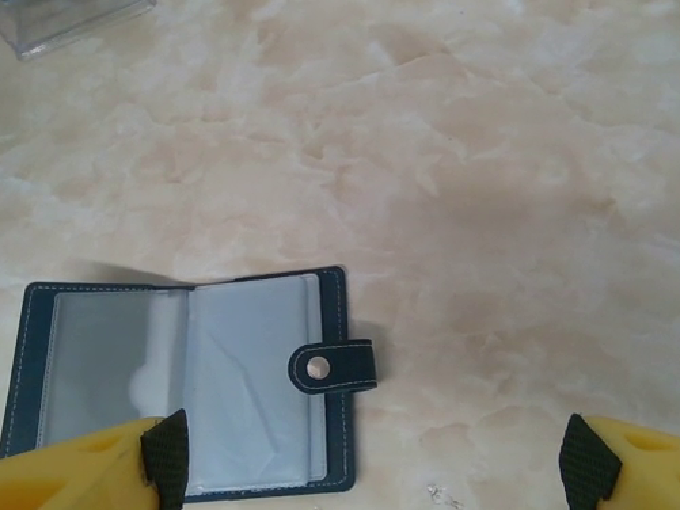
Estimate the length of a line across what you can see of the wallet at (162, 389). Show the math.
Real span ≈ 16.8 cm
Edges: (8, 397), (375, 378)
Span in the image = √((375 - 8)² + (397 - 378)²) = 367 px
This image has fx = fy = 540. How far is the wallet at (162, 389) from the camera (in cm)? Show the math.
Depth = focal length · real span / span in the image = 540 · 16.8 / 367 = 24.7 cm
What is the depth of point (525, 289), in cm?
25.0
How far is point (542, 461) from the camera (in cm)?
22.1
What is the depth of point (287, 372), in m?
0.245
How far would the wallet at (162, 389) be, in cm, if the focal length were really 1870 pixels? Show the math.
Depth = focal length · real span / span in the image = 1870 · 16.8 / 367 = 85.6 cm
